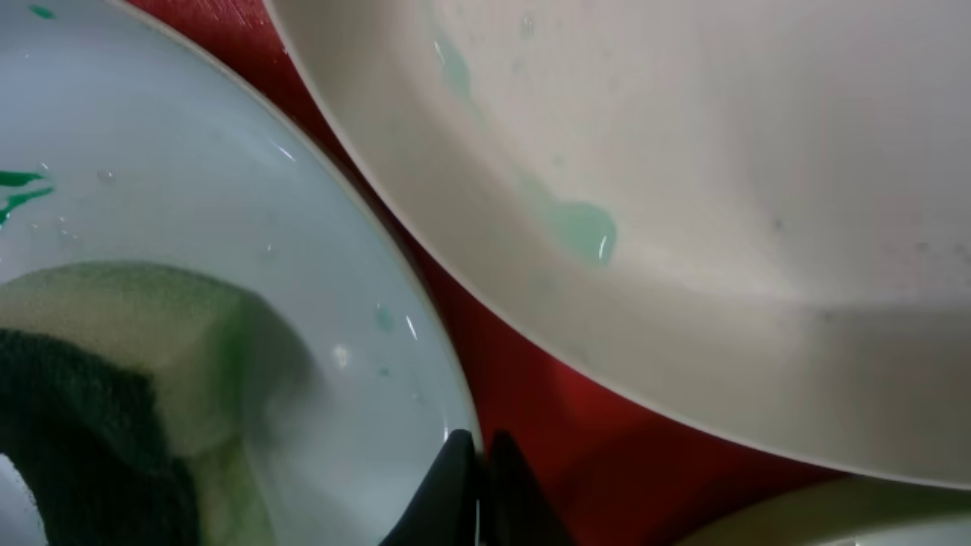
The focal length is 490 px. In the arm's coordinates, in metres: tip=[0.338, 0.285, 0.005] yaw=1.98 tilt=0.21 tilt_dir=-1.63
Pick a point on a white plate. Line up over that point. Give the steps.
White plate: pixel (193, 182)
Where the gripper would land: (490, 417)
Offset right in the image ~ -0.062 m
Offset up in the image ~ 0.048 m
Image right, in the arm's axes = (cos(yaw), sin(yaw)) = (cos(1.98), sin(1.98)) = (-0.398, 0.917)
Image up, in the arm's axes = (-sin(yaw), cos(yaw)) = (-0.917, -0.398)
Move = offset right * image right + offset up * image up = -0.062 * (-0.398, 0.917) + 0.048 * (-0.917, -0.398) = (-0.019, -0.076) m
Goal = tip + move = (0.338, 0.285) + (-0.019, -0.076) = (0.319, 0.209) m
Length of the move = sqrt((-0.019)**2 + (-0.076)**2) = 0.078 m
Lined up already (within 0.02 m)? 0.078 >= 0.02, so no
